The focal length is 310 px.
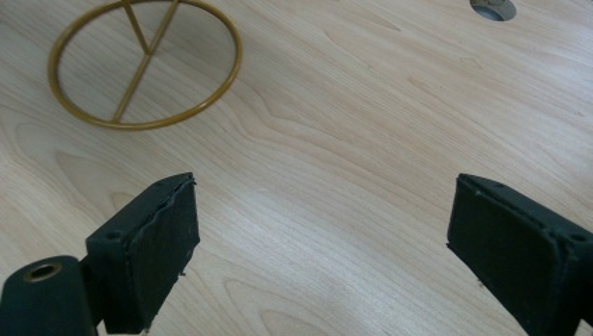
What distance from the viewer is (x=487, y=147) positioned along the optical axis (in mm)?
241

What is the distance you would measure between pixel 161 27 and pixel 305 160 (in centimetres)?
18.8

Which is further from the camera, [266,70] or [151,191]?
[266,70]

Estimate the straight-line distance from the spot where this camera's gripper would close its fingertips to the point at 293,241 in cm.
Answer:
9.6

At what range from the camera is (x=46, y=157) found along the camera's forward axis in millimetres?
214

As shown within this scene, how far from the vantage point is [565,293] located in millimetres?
61

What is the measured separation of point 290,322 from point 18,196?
19.5 cm

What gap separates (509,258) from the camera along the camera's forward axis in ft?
0.236

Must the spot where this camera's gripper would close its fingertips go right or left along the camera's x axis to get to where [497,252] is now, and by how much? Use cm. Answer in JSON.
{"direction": "right", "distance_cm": 4.2}

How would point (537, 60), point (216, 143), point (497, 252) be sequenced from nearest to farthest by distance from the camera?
1. point (497, 252)
2. point (216, 143)
3. point (537, 60)

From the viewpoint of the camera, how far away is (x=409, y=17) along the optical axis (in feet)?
1.012

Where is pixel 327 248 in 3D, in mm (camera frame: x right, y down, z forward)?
(21, 53, 198)

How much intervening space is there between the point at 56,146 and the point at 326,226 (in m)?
0.202

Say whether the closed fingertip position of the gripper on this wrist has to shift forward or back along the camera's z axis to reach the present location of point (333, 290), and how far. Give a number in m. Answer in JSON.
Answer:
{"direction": "forward", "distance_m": 0.074}

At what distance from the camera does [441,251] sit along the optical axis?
20.1 centimetres

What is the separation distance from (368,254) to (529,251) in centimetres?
13.6

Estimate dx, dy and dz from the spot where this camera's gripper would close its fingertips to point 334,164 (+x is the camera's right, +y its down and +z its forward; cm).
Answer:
(2.0, -0.9, 11.4)

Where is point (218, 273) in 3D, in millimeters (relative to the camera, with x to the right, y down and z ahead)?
(-47, 65, 186)

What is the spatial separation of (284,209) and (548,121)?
23.9 cm

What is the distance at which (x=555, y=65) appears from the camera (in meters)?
0.290

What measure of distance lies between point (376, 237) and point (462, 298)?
6.3 cm

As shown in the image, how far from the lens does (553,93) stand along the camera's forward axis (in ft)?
0.895

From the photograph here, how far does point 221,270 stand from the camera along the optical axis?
187 millimetres

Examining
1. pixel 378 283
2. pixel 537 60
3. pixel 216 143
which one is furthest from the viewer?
pixel 537 60

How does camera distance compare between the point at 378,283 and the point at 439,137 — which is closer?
the point at 378,283

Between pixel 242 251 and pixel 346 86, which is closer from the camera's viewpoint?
pixel 242 251

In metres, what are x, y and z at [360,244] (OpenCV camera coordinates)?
(0.042, 0.050, 0.200)
